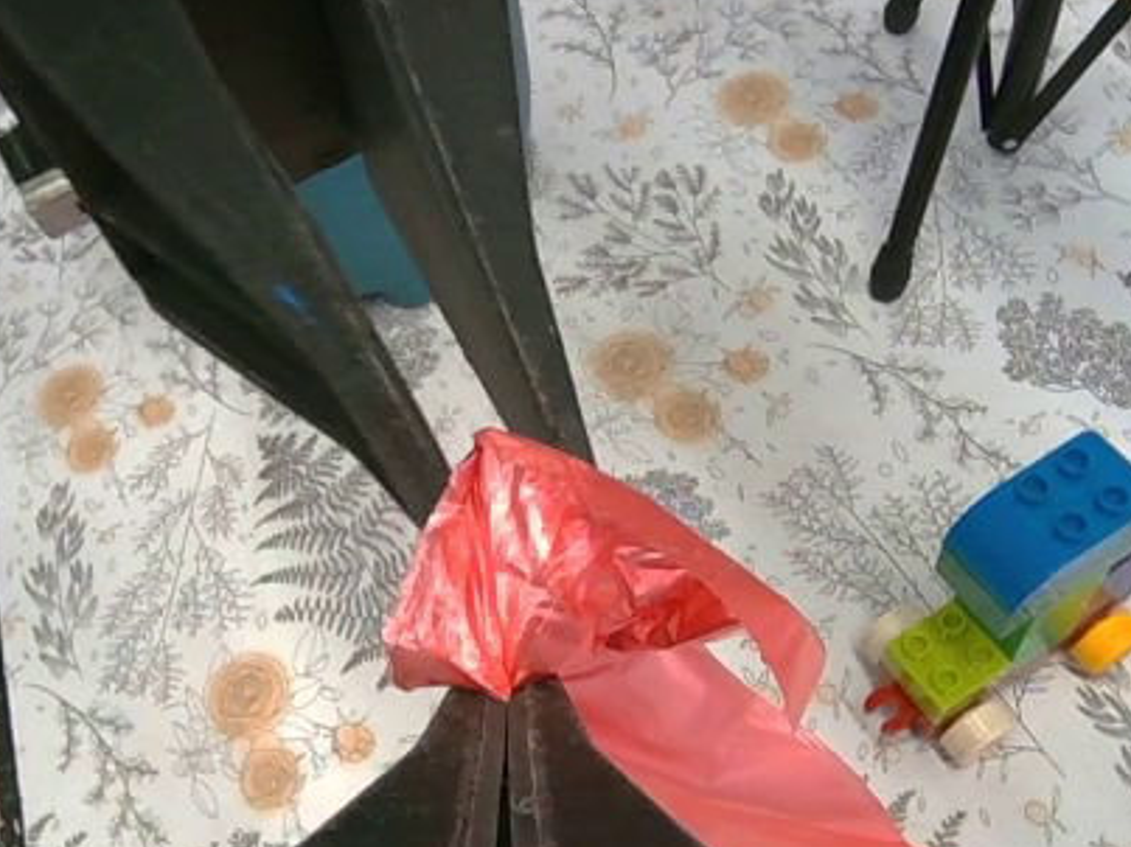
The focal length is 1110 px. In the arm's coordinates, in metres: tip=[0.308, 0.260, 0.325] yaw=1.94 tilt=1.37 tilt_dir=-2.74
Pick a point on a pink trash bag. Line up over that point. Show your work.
Pink trash bag: pixel (554, 570)
Going straight down, the gripper lands at: (510, 681)
Error right in the picture: about 0.009 m
Error up in the picture: about 0.006 m
Picture right, in the arm's axes = (cos(yaw), sin(yaw)) = (cos(1.94), sin(1.94)) = (-0.361, 0.933)
Picture up, in the arm's axes = (-sin(yaw), cos(yaw)) = (-0.933, -0.361)
Move = error right * picture right + error up * picture up = 0.009 * (-0.361, 0.933) + 0.006 * (-0.933, -0.361) = (-0.009, 0.006) m
New position = tip + move = (0.308, 0.260) + (-0.009, 0.006) = (0.299, 0.266) m
Distance to move = sqrt((-0.009)^2 + 0.006^2) = 0.011 m
Already lined up (within 0.02 m)? 0.011 < 0.02, so yes
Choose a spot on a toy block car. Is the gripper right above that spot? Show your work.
Toy block car: pixel (1053, 548)
Going straight down, the gripper lands at: (510, 681)
Error right in the picture: about 0.134 m
Error up in the picture: about 0.102 m
Picture right, in the arm's axes = (cos(yaw), sin(yaw)) = (cos(1.94), sin(1.94)) = (-0.361, 0.933)
Picture up, in the arm's axes = (-sin(yaw), cos(yaw)) = (-0.933, -0.361)
Move = error right * picture right + error up * picture up = 0.134 * (-0.361, 0.933) + 0.102 * (-0.933, -0.361) = (-0.144, 0.088) m
New position = tip + move = (0.308, 0.260) + (-0.144, 0.088) = (0.164, 0.348) m
Distance to move = sqrt((-0.144)^2 + 0.088^2) = 0.169 m
Lined up (within 0.02 m)? 0.169 >= 0.02, so no
